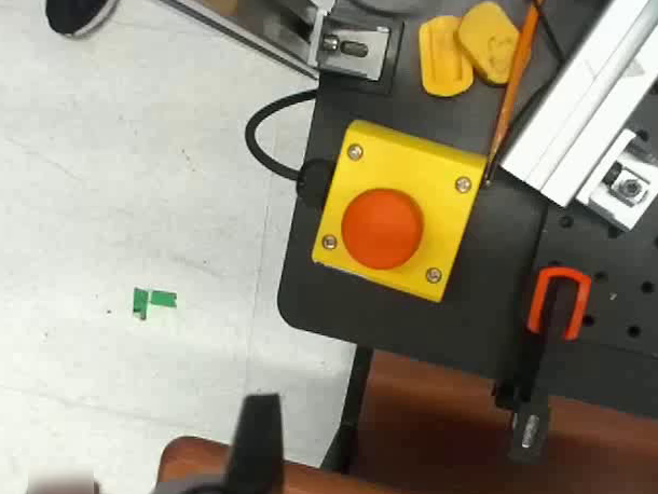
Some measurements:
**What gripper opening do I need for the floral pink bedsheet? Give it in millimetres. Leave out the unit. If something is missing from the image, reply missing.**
missing

**For a two-finger grasp, how wide is the yellow emergency-stop box? Give it in millimetres. Leave out the unit. If something is missing from the image, reply missing.**
80

